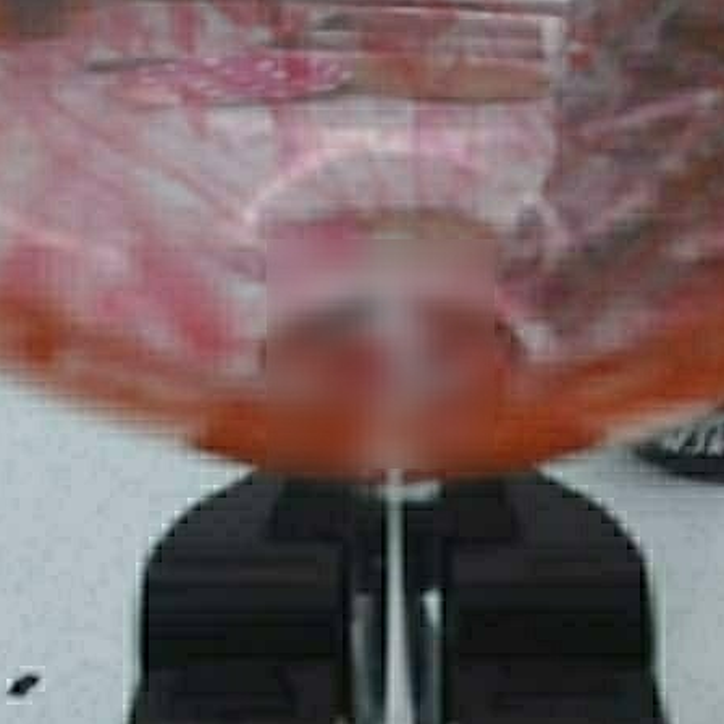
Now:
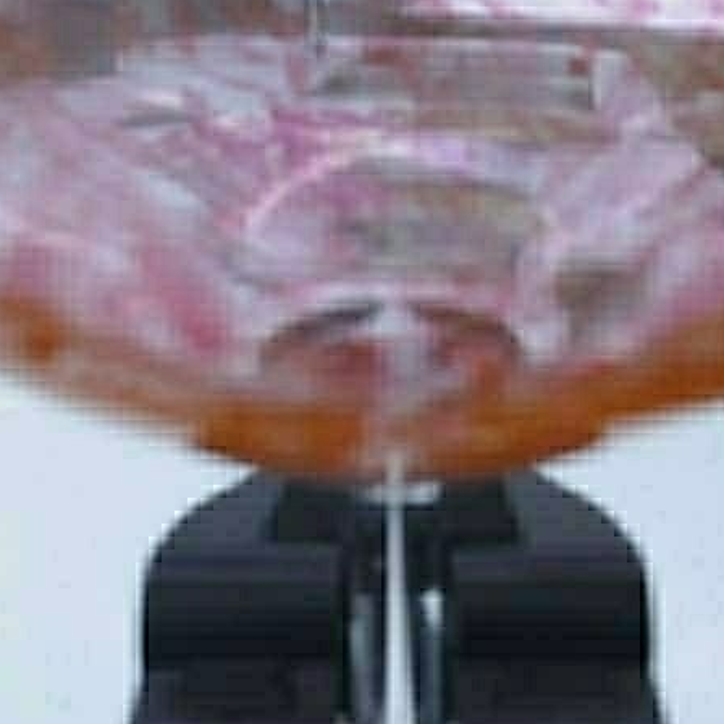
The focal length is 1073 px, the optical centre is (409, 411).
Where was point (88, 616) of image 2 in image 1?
[13, 424]
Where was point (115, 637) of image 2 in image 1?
[42, 439]
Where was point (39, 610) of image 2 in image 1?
out of view
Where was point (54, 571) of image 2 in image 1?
out of view
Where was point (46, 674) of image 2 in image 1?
out of view
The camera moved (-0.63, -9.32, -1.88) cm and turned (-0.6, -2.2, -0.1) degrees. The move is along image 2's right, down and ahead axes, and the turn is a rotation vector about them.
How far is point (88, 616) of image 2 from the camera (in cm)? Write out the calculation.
In image 1: (13, 424)
Lens distortion: small
Without the rotation = (13, 424) rotated by (0.6, 2.2, 0.1) degrees = (59, 412)
Disparity in y = 412 − 616 = -204 px
Pixels from centre = 412 − 411 = 1 px
Depth = (focal length × move down − pixels from centre × move ahead) ÷ disparity = (1073 × (-9.32) − 1 × (-1.88)) ÷ (-204) = (-10000.36 − (-1.88)) ÷ (-204) = -9998.48 ÷ (-204) = 49.0 cm
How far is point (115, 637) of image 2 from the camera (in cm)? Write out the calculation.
In image 1: (42, 439)
Lens distortion: small
Without the rotation = (42, 439) rotated by (0.6, 2.2, 0.1) degrees = (87, 427)
Disparity in y = 427 − 637 = -210 px
Pixels from centre = 427 − 411 = 16 px
Depth = (focal length × move down − pixels from centre × move ahead) ÷ disparity = (1073 × (-9.32) − 16 × (-1.88)) ÷ (-210) = (-10000.36 − (-30.08)) ÷ (-210) = -9970.28 ÷ (-210) = 47.5 cm
